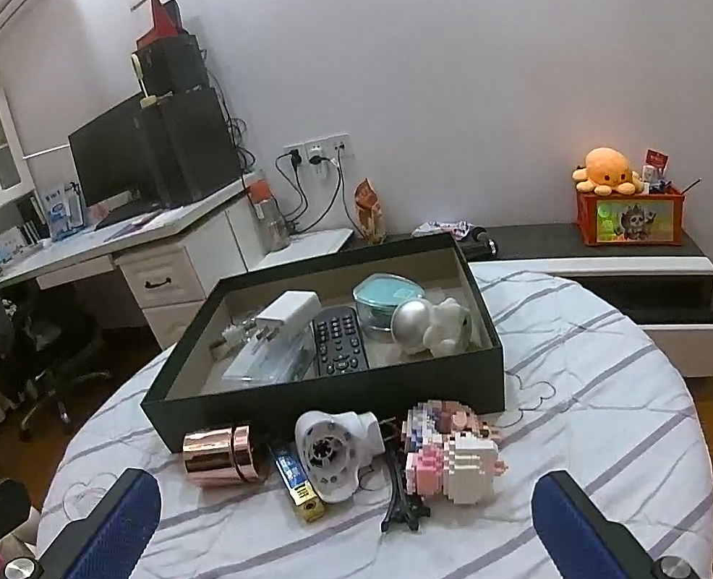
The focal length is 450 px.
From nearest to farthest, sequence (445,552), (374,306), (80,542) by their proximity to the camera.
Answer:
(80,542) < (445,552) < (374,306)

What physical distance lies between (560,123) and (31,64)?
2442mm

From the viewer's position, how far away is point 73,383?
1.861 meters

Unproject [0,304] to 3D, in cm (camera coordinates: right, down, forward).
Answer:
(-141.1, 0.6, 136.2)

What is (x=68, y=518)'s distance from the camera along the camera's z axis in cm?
28.0

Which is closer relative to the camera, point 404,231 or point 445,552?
point 445,552

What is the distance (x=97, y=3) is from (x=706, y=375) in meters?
2.692

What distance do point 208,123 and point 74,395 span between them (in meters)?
1.524

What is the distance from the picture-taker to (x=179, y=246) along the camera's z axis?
1.226 m

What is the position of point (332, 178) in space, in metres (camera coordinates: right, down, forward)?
(-0.084, -0.399, 1.570)

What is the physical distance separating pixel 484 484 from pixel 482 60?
53.17 inches

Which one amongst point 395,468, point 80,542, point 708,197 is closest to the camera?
point 80,542

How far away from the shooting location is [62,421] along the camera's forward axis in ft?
5.386

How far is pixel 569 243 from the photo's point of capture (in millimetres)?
1241

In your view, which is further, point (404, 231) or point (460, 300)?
point (404, 231)

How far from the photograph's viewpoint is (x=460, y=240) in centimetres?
139.1

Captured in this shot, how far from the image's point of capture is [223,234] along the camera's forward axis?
140.7cm

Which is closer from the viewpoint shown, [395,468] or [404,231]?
[395,468]

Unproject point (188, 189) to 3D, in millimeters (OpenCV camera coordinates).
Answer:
(-543, -341, 1366)

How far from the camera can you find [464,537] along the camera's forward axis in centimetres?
21.7

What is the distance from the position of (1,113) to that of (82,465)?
255.6 cm

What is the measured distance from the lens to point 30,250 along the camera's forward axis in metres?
1.869

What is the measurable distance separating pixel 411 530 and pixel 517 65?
54.49 inches
